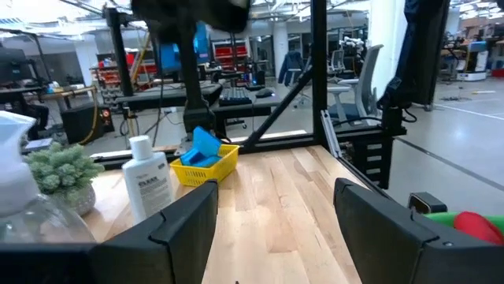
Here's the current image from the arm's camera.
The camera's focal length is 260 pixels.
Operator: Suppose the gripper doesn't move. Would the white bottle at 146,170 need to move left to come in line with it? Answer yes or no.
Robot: no
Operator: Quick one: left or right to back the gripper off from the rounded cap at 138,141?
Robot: right
